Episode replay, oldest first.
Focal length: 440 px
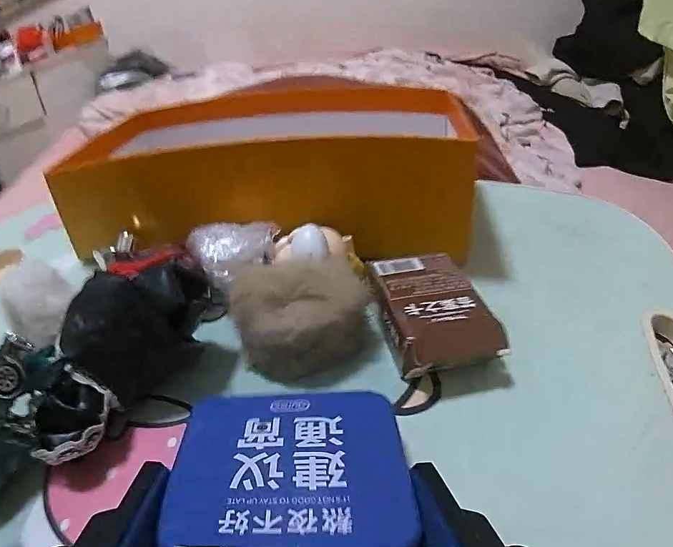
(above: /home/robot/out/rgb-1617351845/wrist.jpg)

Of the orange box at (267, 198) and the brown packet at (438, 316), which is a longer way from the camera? Of the orange box at (267, 198) and the brown packet at (438, 316), the one sitting further away is the orange box.
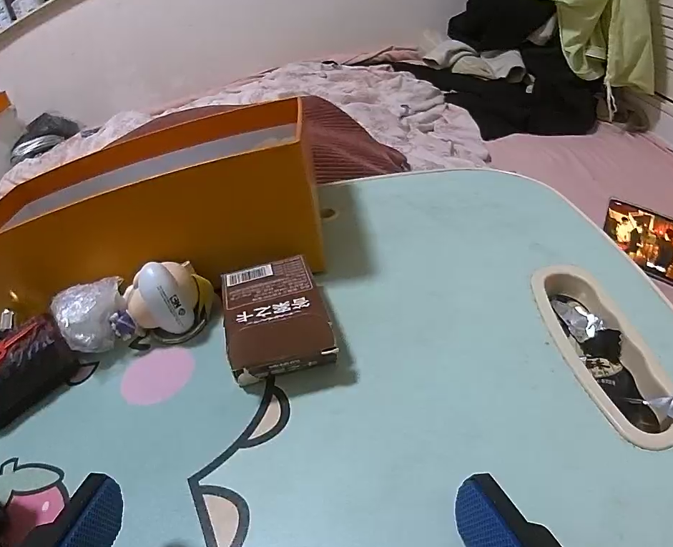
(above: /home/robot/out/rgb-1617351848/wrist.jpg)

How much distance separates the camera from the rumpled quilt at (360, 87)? The z-distance from the camera to the rumpled quilt at (360, 87) is 95.9 cm.
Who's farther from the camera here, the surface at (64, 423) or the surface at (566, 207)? Depth comparison of the surface at (64, 423) and the surface at (566, 207): the farther is the surface at (566, 207).
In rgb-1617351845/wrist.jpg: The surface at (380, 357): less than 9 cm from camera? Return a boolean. false
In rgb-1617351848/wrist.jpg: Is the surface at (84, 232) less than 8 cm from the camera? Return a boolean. false
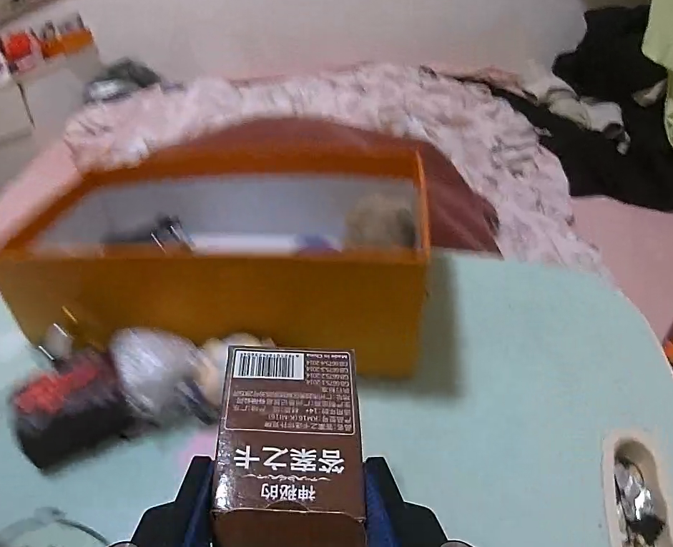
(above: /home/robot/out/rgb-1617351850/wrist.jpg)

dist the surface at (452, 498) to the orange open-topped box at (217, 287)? The straight-line distance between the surface at (452, 498) and the orange open-topped box at (217, 287) is 13.0 cm.
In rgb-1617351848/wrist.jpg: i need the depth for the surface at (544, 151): The picture puts the surface at (544, 151) at a depth of 70.1 cm.
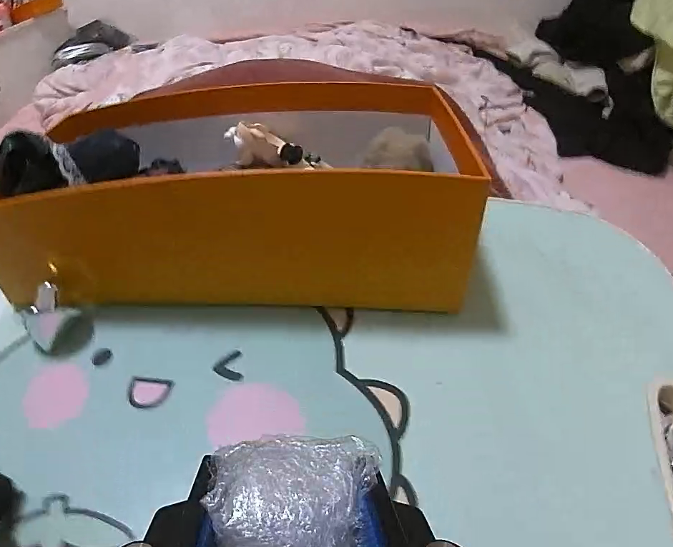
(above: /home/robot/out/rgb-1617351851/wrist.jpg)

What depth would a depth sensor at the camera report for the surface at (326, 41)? From the lens, the surface at (326, 41) is about 91.4 cm away.
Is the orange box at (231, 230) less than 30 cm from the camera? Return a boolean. true
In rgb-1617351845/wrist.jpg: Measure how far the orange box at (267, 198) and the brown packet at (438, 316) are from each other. The real-world distance between the orange box at (267, 198) and the brown packet at (438, 316) is approximately 10.2 cm.
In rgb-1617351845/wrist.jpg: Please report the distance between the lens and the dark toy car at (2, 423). The depth at the dark toy car at (2, 423) is 11.1 cm.
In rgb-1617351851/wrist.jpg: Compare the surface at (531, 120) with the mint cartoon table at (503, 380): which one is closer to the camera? The nearer to the camera, of the surface at (531, 120) and the mint cartoon table at (503, 380), is the mint cartoon table at (503, 380).
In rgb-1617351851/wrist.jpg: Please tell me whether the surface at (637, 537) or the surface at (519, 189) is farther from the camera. Between the surface at (637, 537) and the surface at (519, 189), the greater distance from the camera belongs to the surface at (519, 189).
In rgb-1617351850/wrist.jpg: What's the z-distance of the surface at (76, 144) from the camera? The camera sees the surface at (76, 144) at a depth of 96.6 cm.
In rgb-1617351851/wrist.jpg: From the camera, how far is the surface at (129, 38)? The surface at (129, 38) appears at a camera distance of 121.3 cm.
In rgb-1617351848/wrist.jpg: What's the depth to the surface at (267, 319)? The picture puts the surface at (267, 319) at a depth of 16.0 cm.
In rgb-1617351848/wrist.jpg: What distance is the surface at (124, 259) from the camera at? The estimated depth of the surface at (124, 259) from the camera is 20.1 cm.
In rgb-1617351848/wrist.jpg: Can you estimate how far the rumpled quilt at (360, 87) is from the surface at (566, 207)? The vector from the surface at (566, 207) to the rumpled quilt at (360, 87) has a length of 81.4 cm.
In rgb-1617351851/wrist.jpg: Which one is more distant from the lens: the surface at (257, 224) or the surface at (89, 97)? Ranking the surface at (257, 224) and the surface at (89, 97) by depth, the farther comes out as the surface at (89, 97).
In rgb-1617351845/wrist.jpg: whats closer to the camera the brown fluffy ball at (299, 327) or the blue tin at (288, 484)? Between the brown fluffy ball at (299, 327) and the blue tin at (288, 484), the one closer to the camera is the blue tin.
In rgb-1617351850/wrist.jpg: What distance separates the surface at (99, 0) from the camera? The surface at (99, 0) is at a depth of 115.9 cm.
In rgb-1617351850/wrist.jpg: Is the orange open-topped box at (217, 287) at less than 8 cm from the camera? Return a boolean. false
